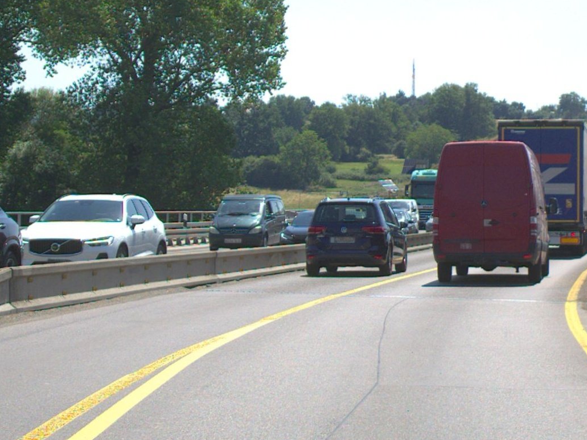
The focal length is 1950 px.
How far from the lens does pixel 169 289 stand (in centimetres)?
3060

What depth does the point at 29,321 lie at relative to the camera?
22.8 meters

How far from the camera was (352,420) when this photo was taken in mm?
12900

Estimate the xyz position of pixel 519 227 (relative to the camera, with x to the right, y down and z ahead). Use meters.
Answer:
(4.08, 0.14, 35.07)

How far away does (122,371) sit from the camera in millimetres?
16462

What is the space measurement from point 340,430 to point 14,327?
10.00m

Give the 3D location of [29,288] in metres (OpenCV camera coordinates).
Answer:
(-3.26, 0.84, 24.15)

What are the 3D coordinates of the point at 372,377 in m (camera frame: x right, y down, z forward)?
(0.65, 1.28, 16.07)

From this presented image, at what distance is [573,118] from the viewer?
57.8 m

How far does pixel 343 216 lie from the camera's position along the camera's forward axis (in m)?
39.8

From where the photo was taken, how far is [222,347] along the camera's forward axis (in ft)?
63.3

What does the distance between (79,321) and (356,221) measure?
1694cm

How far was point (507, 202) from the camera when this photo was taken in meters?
35.2

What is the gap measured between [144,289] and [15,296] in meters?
5.79

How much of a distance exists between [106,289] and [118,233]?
22.2 ft

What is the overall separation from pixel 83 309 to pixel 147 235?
349 inches

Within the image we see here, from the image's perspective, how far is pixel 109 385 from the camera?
601 inches

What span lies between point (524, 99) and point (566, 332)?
36926 mm
